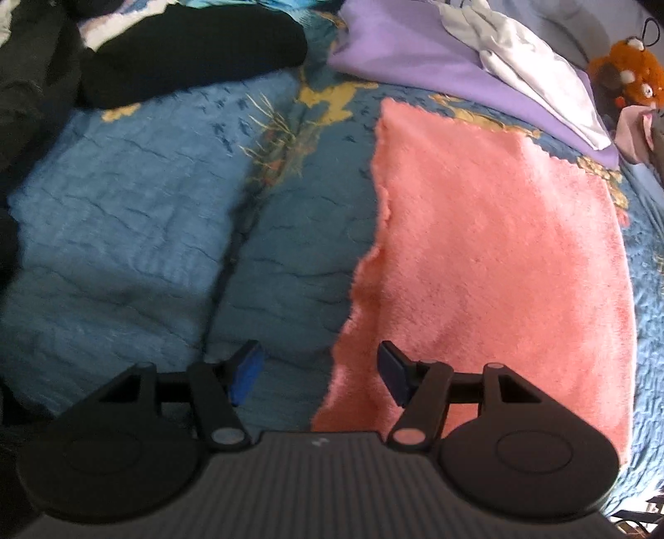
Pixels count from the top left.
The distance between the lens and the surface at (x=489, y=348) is 6.5 inches.
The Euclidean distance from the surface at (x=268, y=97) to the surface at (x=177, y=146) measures 4.4 inches.
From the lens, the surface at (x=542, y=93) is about 9.0 inches away.
